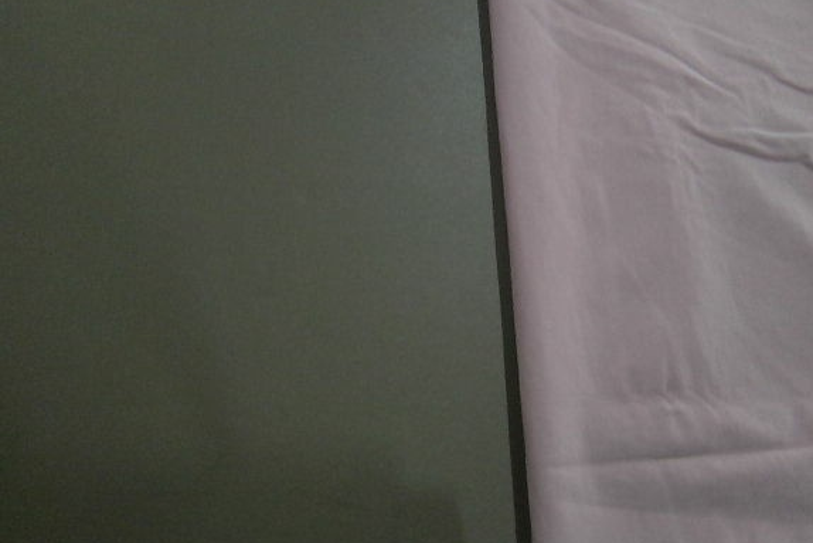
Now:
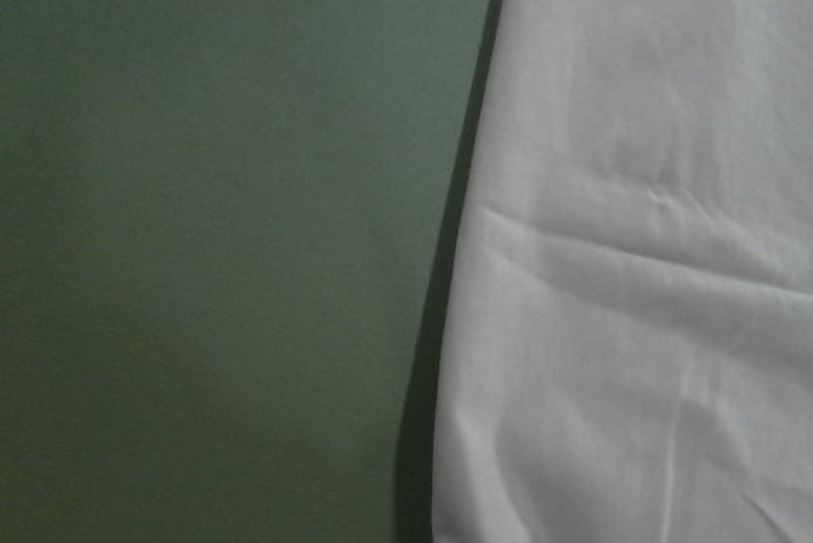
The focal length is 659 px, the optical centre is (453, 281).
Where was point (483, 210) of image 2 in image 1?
[545, 470]
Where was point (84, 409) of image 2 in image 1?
out of view
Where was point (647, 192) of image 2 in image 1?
[662, 403]
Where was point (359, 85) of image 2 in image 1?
[419, 386]
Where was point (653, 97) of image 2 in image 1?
[645, 320]
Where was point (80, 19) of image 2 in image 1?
[179, 403]
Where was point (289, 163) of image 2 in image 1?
[382, 474]
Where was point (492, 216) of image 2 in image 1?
[553, 472]
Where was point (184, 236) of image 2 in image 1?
out of view
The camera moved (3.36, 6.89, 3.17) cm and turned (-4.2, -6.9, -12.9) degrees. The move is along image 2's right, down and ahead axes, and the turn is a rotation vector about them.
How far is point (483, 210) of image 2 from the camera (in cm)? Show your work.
Match in image 1: (545, 470)
Lens distortion: small
With the camera's turn undone = (545, 470) rotated by (4.2, 6.9, 12.9) degrees = (585, 447)
Shift in y = 447 − 210 = 237 px
Pixels from centre = 447 − 281 = 166 px
Depth = (focal length × move down − pixels from centre × move ahead) ÷ shift = (659 × 6.89 − 166 × 3.17) ÷ 237 = (4540.51 − 526.22) ÷ 237 = 4014.29 ÷ 237 = 16.9 cm
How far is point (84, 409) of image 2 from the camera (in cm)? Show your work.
Match in image 1: out of view, so can't triangulate
Estimated depth ≈ 14.9 cm
